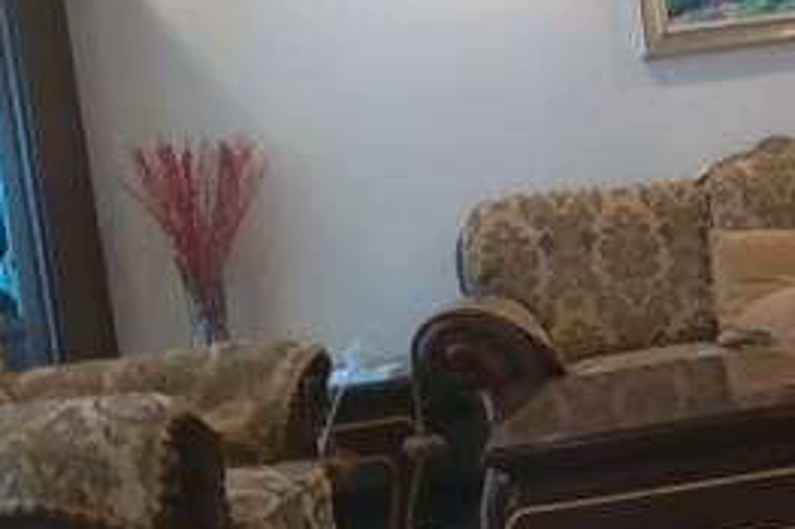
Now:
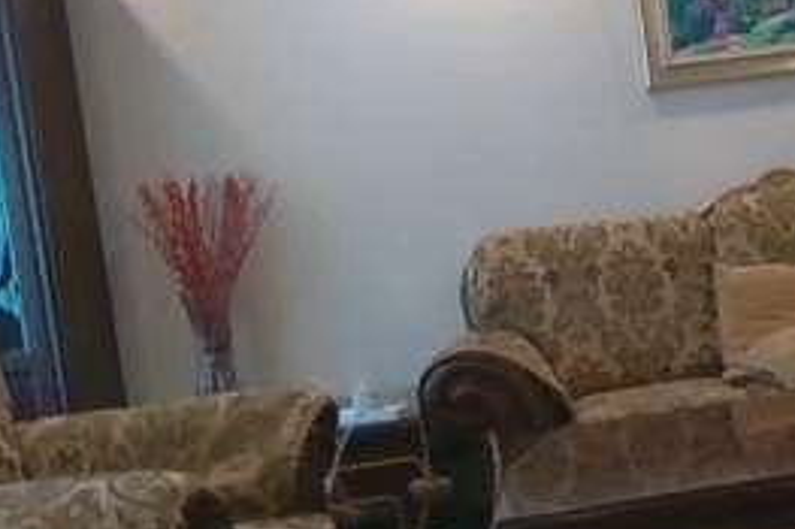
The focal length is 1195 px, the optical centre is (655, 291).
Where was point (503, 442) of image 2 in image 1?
[498, 401]
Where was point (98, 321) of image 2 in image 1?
[92, 287]
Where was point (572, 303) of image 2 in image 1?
[567, 268]
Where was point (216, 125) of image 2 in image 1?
[211, 92]
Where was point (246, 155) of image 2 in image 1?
[241, 123]
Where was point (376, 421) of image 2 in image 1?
[370, 380]
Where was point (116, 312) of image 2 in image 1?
[110, 280]
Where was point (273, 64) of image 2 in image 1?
[268, 32]
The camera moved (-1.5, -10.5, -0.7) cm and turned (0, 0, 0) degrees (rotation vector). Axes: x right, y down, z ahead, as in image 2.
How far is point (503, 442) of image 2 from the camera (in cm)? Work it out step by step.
Same point in image 1: (498, 401)
Lens distortion: small
Without the rotation = (498, 401) rotated by (0, 0, 0) degrees = (498, 401)
Disparity in y = 401 - 442 = -41 px
Pixels from centre = 401 - 291 = 110 px
Depth = (focal length * move down - pixels from centre * move ahead) / disparity = (1195 * (-10.5) - 110 * (-0.7)) / (-41) = (-12547.5 - (-77)) / (-41) = -12470.5 / (-41) = 304.2 cm
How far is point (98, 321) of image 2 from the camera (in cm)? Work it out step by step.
Same point in image 1: (92, 287)
Lens distortion: small
Without the rotation = (92, 287) rotated by (0, 0, 0) degrees = (92, 287)
Disparity in y = 287 - 321 = -34 px
Pixels from centre = 287 - 291 = -4 px
Depth = (focal length * move down - pixels from centre * move ahead) / disparity = (1195 * (-10.5) - (-4) * (-0.7)) / (-34) = (-12547.5 - 2.8) / (-34) = -12550.3 / (-34) = 369.1 cm
